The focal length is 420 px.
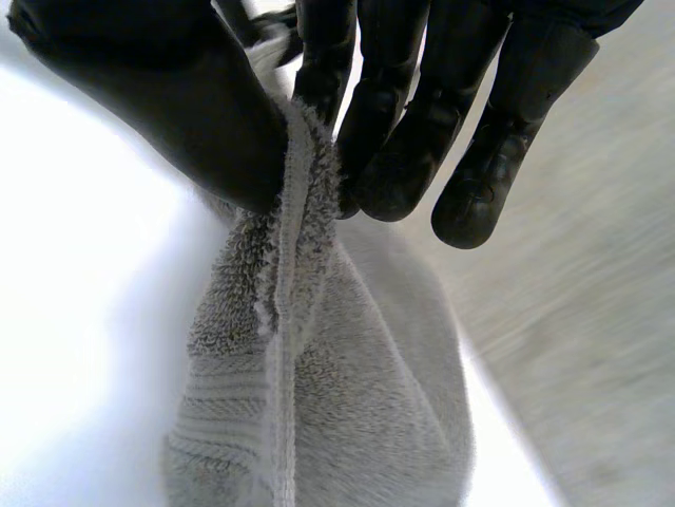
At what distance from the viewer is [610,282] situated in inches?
22.41

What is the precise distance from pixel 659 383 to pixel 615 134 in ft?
1.15

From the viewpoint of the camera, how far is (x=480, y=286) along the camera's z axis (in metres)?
0.70

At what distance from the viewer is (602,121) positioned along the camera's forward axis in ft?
2.06

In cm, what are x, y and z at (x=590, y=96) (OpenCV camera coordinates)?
(40.3, -24.1, 64.8)

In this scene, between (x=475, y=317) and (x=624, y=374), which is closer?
(x=624, y=374)

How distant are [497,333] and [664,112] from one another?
0.39 metres

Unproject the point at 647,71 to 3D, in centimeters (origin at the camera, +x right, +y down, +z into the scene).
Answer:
(45.7, -26.1, 60.1)

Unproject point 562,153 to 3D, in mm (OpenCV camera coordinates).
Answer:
(364, -153, 656)

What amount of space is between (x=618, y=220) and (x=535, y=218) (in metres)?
0.11

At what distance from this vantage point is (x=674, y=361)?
0.50 m

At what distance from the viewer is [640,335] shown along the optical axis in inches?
20.89

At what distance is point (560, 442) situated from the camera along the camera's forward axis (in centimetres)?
56.1

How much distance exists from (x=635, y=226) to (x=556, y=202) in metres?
0.11

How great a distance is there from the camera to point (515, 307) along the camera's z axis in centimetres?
64.9

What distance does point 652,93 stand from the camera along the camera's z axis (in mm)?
590

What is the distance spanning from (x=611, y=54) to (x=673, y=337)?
0.43 meters

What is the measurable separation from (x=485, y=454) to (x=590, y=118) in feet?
1.70

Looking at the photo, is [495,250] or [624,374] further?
[495,250]

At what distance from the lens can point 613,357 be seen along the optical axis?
1.788 feet
